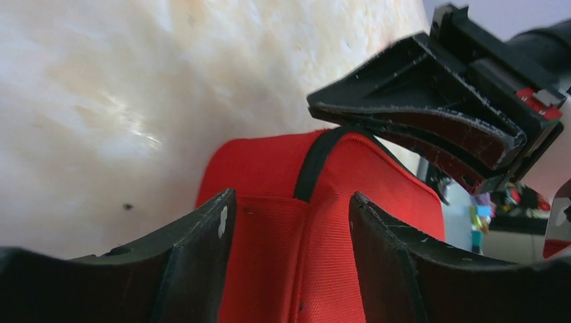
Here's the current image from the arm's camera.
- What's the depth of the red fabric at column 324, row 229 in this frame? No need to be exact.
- 0.14 m
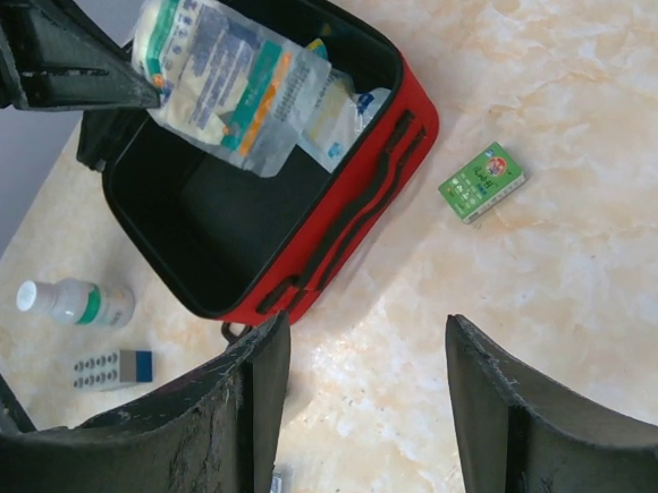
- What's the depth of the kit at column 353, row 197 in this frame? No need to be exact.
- 0.37 m
